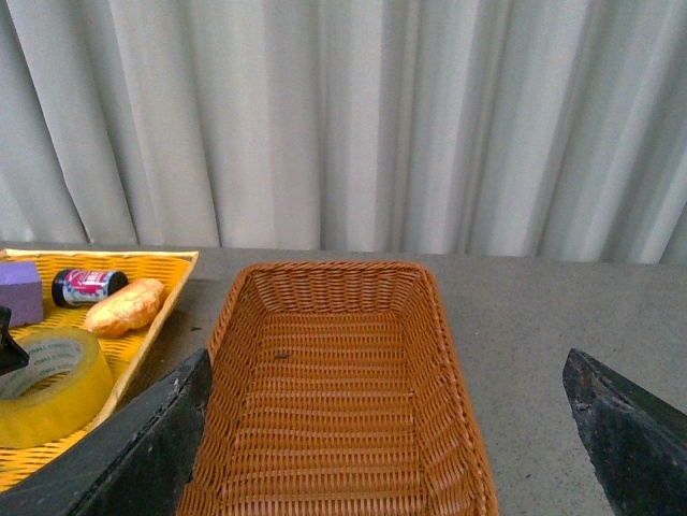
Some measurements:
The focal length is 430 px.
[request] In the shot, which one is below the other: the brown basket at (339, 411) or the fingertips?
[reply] In the shot, the brown basket at (339, 411) is below the fingertips.
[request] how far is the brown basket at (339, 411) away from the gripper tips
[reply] It measures 33.4 cm.
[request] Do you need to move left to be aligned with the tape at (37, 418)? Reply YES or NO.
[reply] YES
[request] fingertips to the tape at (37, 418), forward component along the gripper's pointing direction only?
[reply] About 17.3 cm, forward only.
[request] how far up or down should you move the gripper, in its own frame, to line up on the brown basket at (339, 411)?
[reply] Shift 26.0 cm down.
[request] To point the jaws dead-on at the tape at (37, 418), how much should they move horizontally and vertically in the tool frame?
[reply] You'd move 27.5 cm left and 23.0 cm down.
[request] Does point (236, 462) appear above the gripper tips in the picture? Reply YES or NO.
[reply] NO.
